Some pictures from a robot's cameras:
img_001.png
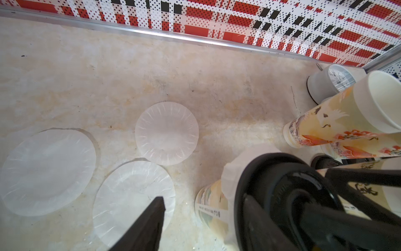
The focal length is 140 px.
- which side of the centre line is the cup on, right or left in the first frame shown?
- right
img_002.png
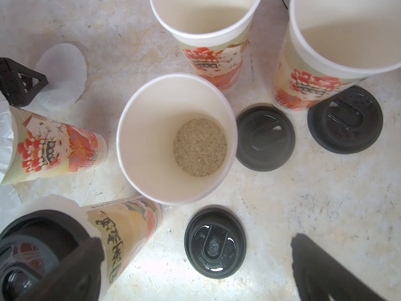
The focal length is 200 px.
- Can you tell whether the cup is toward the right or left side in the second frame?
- right
